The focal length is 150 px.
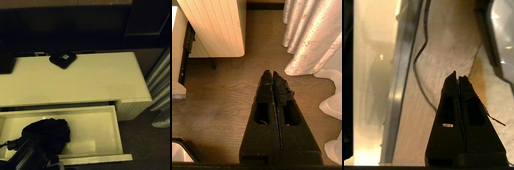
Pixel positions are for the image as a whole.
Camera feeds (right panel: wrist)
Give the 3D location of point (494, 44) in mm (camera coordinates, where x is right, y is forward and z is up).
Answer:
(116, 267, 72)

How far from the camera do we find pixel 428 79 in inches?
21.54

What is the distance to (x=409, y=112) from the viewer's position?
1.997ft

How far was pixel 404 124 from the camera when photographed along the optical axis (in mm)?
639

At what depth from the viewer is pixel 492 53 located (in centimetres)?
28.6

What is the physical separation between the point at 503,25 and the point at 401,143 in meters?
0.620

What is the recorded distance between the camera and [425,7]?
440 mm

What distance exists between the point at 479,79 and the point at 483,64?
5.7cm

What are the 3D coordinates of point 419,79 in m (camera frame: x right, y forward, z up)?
(-0.033, 0.544, 0.020)

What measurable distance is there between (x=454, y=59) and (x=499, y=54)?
24.8cm

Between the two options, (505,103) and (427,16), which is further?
(505,103)

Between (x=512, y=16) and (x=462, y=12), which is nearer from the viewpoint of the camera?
(x=512, y=16)

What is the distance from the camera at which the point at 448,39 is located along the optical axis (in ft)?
1.582

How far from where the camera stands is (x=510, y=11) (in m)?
0.244

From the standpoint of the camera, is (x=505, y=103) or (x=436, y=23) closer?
(x=436, y=23)

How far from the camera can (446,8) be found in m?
0.441

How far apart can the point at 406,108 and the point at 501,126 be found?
17.23 inches
